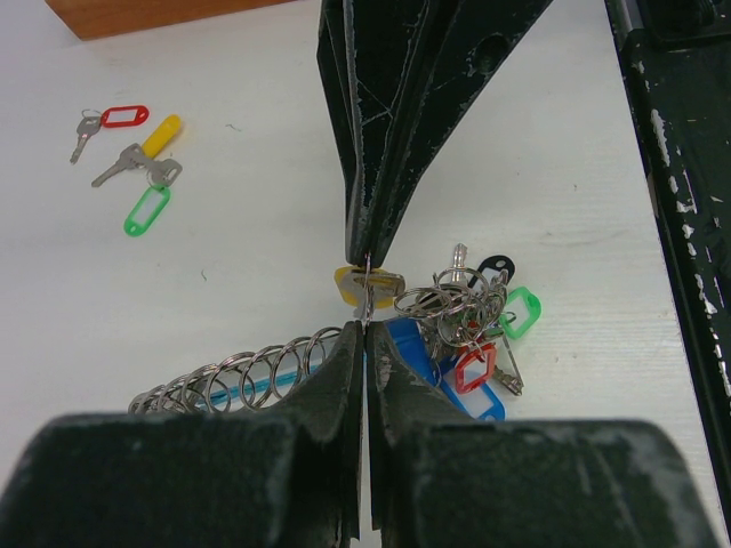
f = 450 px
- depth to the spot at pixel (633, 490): 3 centimeters
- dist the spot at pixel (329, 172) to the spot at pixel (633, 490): 32 centimeters
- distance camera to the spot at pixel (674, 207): 28 centimeters
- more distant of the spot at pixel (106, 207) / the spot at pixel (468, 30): The spot at pixel (106, 207)
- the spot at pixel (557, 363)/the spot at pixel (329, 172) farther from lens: The spot at pixel (329, 172)
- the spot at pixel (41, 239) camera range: 37 centimeters
